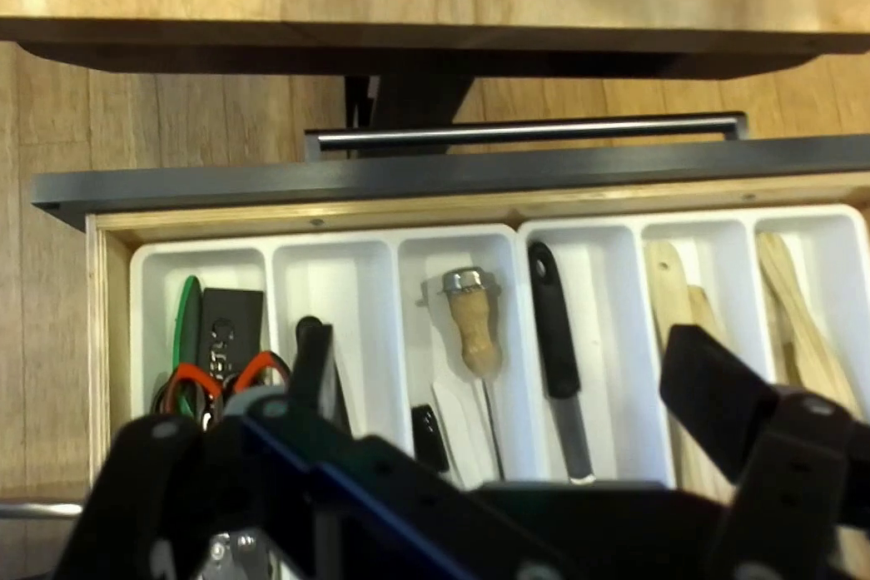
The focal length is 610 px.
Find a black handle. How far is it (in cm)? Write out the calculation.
Position in the image: (548, 295)
Opposite edges: (539, 242), (564, 398)
Apparent span = sqrt((564 - 539)^2 + (398 - 242)^2) = 158 px
Real span ≈ 12.4 cm
Depth = focal length * real span / apparent span = 610 * 12.4 / 158 = 47.9 cm
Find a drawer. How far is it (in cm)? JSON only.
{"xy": [137, 208], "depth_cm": 43.3}
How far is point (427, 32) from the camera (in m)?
0.419
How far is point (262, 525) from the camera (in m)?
0.116
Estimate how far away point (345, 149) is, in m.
0.479
